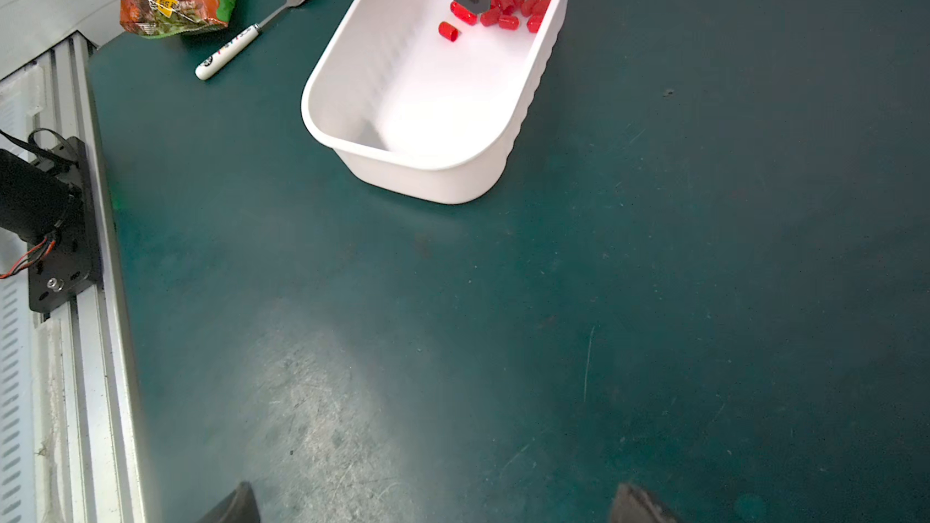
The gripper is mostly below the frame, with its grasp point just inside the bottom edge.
the move, not forward, that aims the claw at the sleeves at (506,11)? In centimetres, please.
Answer: right by 7.1 cm, up by 16.2 cm
how far do the fingers have to go forward to get to the sleeves at (506,11)
In centimetres, please.
Answer: around 37.1 cm
